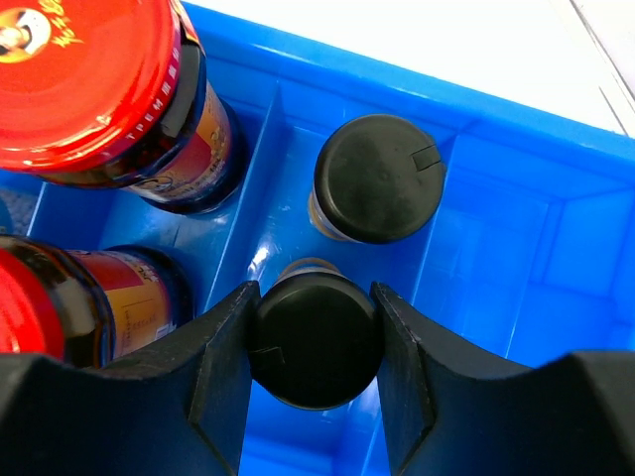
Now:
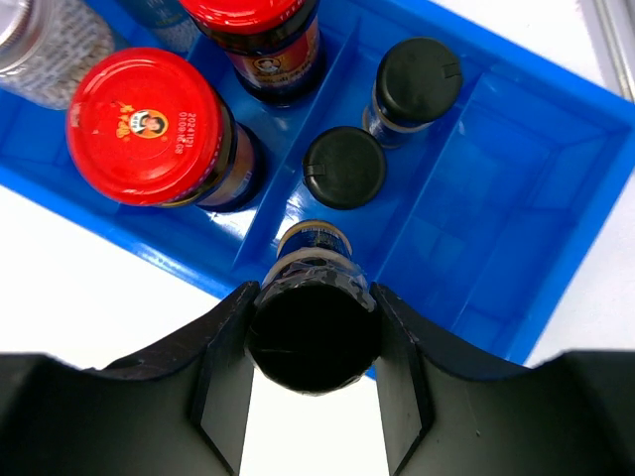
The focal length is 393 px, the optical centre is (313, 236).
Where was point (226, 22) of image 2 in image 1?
[30, 162]
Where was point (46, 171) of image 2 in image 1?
out of view
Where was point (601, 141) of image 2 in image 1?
[627, 197]
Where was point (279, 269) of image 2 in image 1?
moved
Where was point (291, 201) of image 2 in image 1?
hidden
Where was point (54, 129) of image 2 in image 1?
out of view
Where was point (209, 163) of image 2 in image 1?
hidden
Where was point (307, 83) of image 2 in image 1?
[225, 182]
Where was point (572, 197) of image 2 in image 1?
[610, 278]
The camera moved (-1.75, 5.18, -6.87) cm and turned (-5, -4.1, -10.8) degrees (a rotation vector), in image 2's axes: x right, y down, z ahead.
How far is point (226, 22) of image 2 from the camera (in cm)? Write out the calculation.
Match in image 1: (30, 162)
Lens distortion: small
Corrected for the turn = (30, 162) rotated by (5, 4.1, 10.8) degrees = (85, 82)
Shift in x = 85 − 226 = -141 px
Pixels from centre = 85 − 313 = -228 px
Depth = (focal length × move right − pixels from centre × move ahead) / shift = (393 × (-1.75) − (-228) × (-6.87)) / (-141) = (-687.75 − 1566.36) / (-141) = -2254.11 / (-141) = 16.0 cm
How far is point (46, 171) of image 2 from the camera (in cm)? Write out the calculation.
Match in image 1: out of view, so can't triangulate
Depth by eye ≈ 25.7 cm
